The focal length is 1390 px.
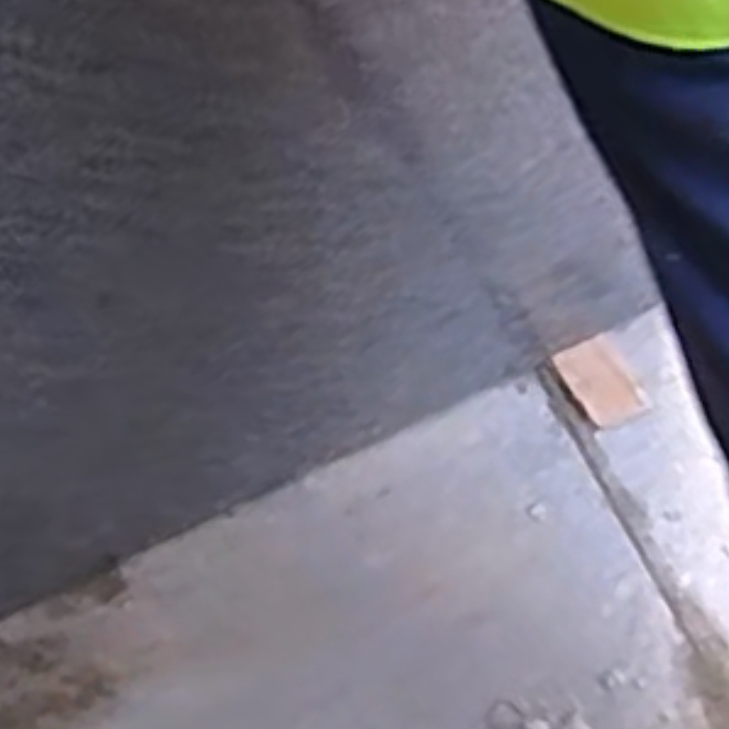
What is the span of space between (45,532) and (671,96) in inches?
14.78

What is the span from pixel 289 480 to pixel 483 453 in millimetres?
91

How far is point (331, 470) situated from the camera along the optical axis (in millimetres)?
639

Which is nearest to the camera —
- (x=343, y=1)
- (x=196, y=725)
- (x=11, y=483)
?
(x=343, y=1)

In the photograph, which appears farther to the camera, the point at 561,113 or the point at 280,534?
the point at 280,534

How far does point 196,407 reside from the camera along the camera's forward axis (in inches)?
20.70

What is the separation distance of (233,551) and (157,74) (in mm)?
304

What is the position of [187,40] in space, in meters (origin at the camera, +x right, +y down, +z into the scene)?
(-0.043, -0.078, 0.358)

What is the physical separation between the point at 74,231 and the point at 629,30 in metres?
0.202

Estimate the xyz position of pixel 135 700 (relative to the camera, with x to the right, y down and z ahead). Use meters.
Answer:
(-0.100, 0.147, 0.601)

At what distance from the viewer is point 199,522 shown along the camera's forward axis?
62.3cm

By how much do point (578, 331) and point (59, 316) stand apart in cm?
29.1

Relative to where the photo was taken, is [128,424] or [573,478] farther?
[573,478]

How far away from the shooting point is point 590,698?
0.592 meters

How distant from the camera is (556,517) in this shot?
633 mm

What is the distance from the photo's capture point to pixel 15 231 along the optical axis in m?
0.388

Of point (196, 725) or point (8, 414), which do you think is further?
point (196, 725)

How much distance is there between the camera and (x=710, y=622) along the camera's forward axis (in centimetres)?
60.9

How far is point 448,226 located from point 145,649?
24.1cm

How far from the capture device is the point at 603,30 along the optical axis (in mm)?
248

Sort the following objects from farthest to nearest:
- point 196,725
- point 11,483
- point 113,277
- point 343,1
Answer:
1. point 196,725
2. point 11,483
3. point 113,277
4. point 343,1

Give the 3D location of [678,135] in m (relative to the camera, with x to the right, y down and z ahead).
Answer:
(0.057, -0.041, 0.255)

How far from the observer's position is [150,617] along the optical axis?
2.018 ft
